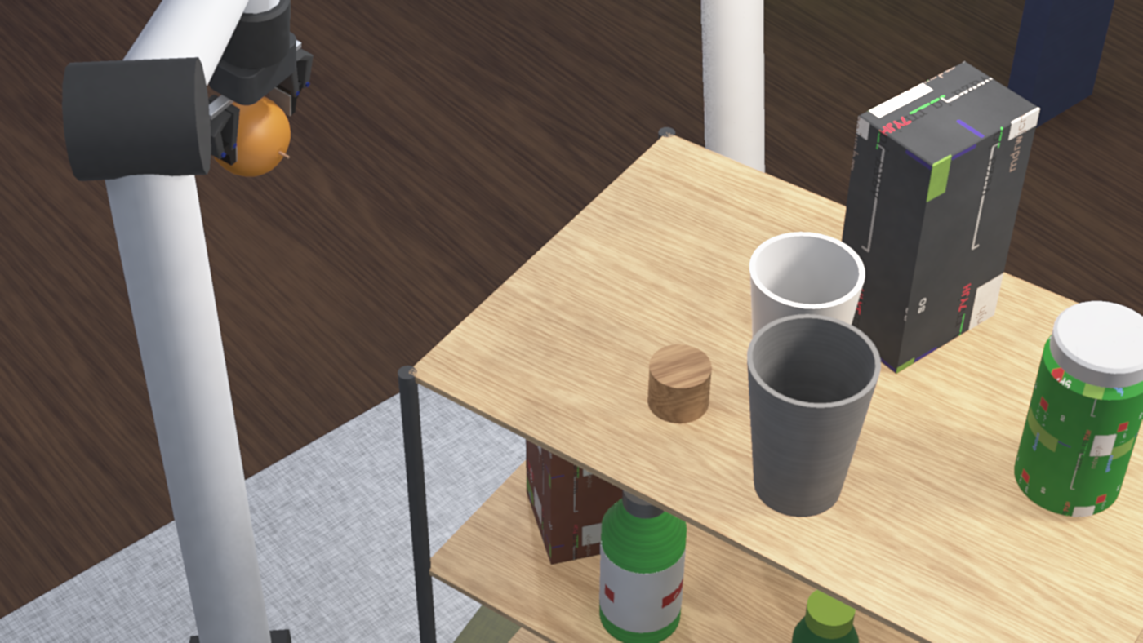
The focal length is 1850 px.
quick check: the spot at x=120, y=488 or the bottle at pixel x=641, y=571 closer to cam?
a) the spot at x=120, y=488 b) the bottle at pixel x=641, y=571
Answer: b
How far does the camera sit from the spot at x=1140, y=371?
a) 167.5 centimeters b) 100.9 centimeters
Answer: b
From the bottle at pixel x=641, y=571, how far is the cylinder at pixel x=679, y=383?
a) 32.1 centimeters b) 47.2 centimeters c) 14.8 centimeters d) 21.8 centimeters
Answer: c
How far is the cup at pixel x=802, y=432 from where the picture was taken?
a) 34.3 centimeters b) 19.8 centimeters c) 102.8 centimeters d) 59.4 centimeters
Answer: c
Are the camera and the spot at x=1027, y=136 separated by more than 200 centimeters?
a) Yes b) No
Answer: b
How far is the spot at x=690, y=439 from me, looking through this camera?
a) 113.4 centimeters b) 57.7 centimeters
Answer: a
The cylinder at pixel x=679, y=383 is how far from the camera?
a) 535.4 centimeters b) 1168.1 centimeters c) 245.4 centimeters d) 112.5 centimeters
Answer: d
